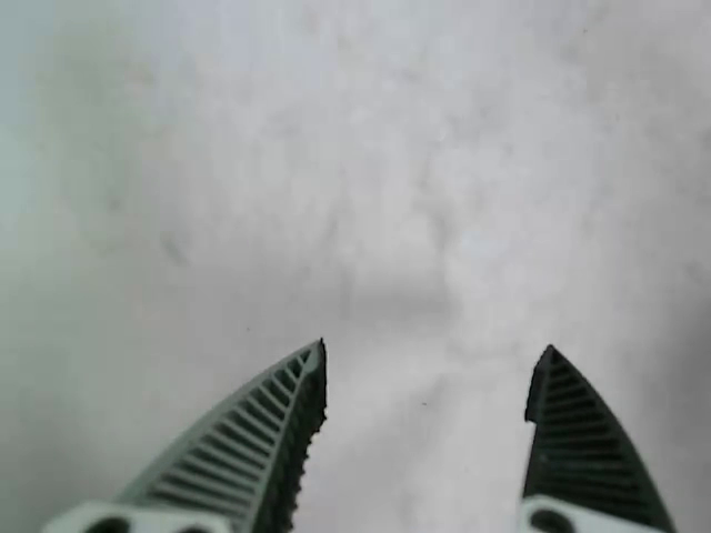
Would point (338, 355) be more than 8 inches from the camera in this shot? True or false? False.
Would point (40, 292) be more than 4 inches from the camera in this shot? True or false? True.
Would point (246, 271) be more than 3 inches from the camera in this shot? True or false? True.
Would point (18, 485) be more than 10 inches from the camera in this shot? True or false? False.
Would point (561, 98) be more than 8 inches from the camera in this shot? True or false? False.
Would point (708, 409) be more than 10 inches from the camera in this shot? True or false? False.
